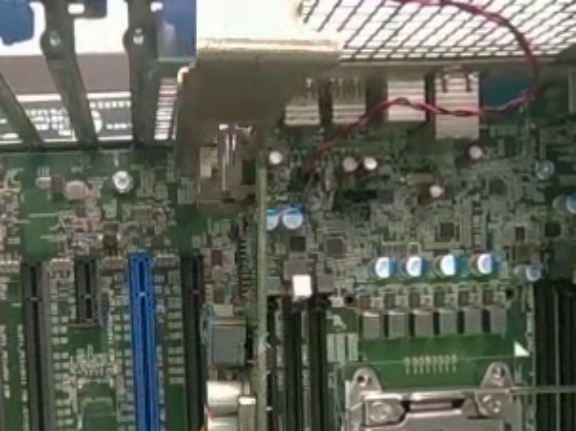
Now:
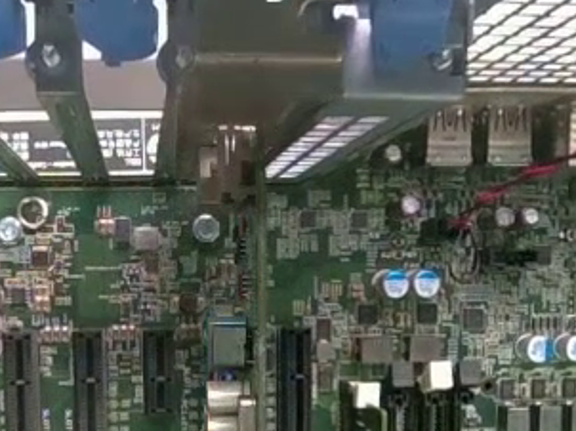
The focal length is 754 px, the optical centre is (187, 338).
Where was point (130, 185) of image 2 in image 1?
[63, 151]
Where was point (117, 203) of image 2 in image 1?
[52, 164]
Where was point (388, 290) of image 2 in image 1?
[265, 225]
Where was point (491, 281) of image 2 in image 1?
[347, 217]
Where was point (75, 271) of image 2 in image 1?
[22, 218]
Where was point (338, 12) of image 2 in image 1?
[150, 7]
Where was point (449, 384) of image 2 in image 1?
[309, 293]
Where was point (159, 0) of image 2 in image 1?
[35, 4]
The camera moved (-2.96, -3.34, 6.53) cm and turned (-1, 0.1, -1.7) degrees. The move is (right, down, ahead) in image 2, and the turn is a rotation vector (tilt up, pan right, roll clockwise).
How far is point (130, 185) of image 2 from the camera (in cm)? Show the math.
Match in image 1: (63, 151)
Lens distortion: small
Without the rotation = (63, 151) rotated by (1, -0.1, 1.7) degrees = (67, 133)
Shift in x = 67 - 130 = -63 px
Pixels from centre = 67 - 187 = -120 px
Depth = (focal length * move right - pixels from centre * move ahead) / shift = (754 * (-2.96) - (-120) * 6.53) / (-63) = (-2231.84 - (-783.6)) / (-63) = -1448.24 / (-63) = 23.0 cm
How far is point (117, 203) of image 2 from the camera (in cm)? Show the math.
Match in image 1: (52, 164)
Lens distortion: small
Without the rotation = (52, 164) rotated by (1, -0.1, 1.7) degrees = (56, 146)
Shift in x = 56 - 117 = -61 px
Pixels from centre = 56 - 187 = -131 px
Depth = (focal length * move right - pixels from centre * move ahead) / shift = (754 * (-2.96) - (-131) * 6.53) / (-61) = (-2231.84 - (-855.43)) / (-61) = -1376.41 / (-61) = 22.6 cm
